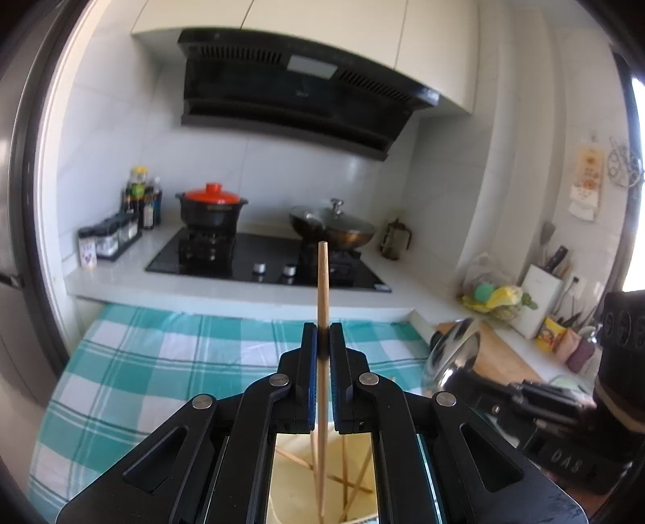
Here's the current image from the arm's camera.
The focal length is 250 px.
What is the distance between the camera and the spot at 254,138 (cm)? Around 91 cm
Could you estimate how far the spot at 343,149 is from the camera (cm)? Around 102 cm
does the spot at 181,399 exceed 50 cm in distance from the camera No
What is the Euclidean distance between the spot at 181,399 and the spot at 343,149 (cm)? Around 107 cm
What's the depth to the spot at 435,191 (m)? Around 0.94 m
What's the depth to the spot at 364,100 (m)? Around 0.78 m
